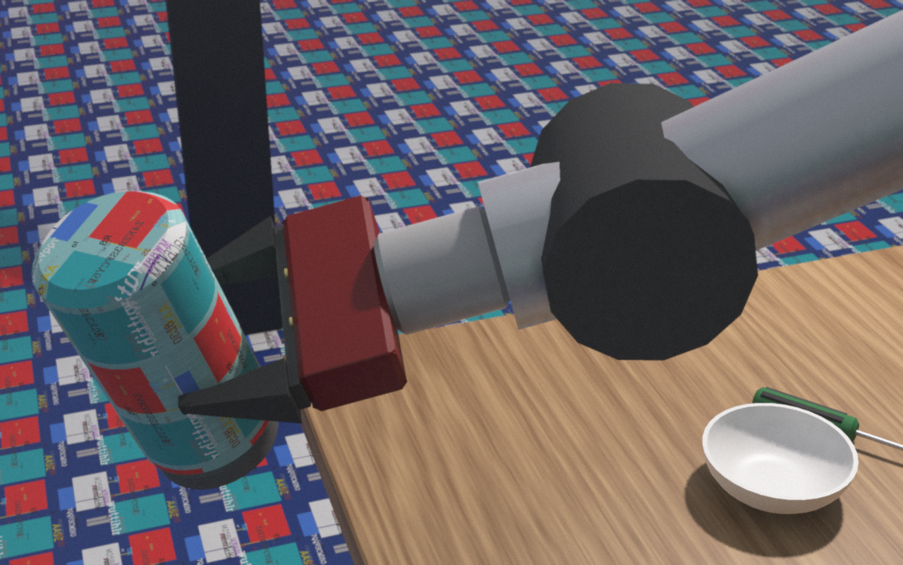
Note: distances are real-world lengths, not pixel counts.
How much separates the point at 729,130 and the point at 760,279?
0.56 m

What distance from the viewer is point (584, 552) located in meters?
0.85

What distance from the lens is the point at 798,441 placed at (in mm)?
924

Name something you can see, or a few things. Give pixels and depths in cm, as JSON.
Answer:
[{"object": "jar", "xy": [152, 331], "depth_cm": 59.6}]

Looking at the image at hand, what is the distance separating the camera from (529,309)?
2.044ft

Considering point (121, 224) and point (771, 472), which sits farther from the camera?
point (771, 472)

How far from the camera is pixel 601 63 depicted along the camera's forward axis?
3.41 meters

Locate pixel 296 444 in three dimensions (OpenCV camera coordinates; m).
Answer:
(-0.243, 0.254, 2.065)

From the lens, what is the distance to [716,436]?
0.91 metres

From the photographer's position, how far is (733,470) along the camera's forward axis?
0.91 m

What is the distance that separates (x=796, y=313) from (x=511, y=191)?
53.9 cm

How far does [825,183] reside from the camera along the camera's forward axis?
1.917 feet

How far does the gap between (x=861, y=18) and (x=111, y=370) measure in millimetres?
3453

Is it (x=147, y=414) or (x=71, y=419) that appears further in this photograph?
(x=71, y=419)

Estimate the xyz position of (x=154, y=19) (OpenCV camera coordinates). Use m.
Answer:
(-0.823, -0.727, 3.643)

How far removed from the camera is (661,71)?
3.36 meters

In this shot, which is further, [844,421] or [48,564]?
[48,564]

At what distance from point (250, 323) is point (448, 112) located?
3.327 feet
